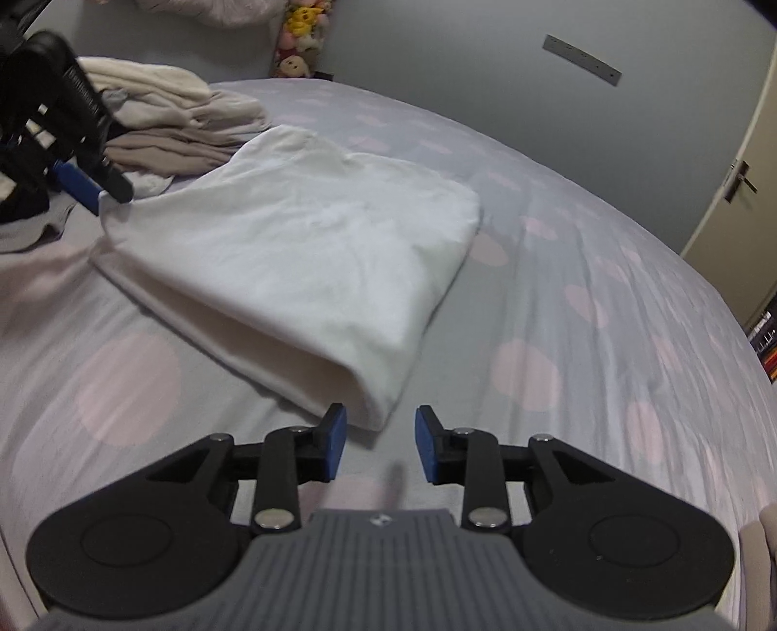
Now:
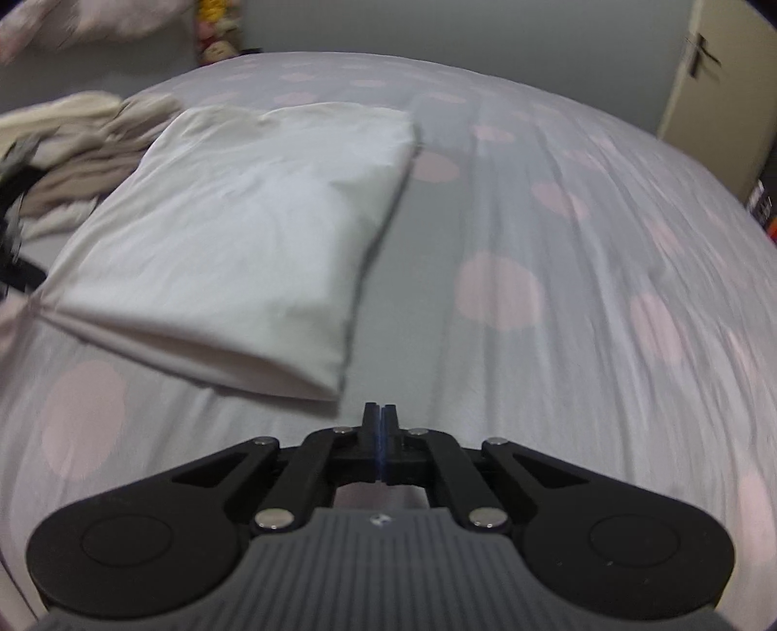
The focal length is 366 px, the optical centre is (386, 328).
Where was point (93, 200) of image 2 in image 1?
[169, 179]
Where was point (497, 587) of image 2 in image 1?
on the gripper
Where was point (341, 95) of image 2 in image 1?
[410, 153]
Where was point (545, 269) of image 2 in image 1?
[565, 364]
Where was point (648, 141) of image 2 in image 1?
[672, 258]
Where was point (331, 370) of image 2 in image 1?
[388, 406]
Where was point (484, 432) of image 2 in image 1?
hidden
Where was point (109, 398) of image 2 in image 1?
[166, 376]
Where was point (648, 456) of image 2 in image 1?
hidden
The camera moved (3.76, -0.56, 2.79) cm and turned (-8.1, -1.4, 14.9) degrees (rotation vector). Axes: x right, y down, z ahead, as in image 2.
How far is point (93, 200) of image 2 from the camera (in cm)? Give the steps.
Same point in image 1: (169, 179)
Lens distortion: too large to triangulate
Depth ≈ 24.9 cm
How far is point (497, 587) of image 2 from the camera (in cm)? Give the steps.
Same point in image 1: it moves with the camera, so can't triangulate
Depth ≈ 3.9 cm
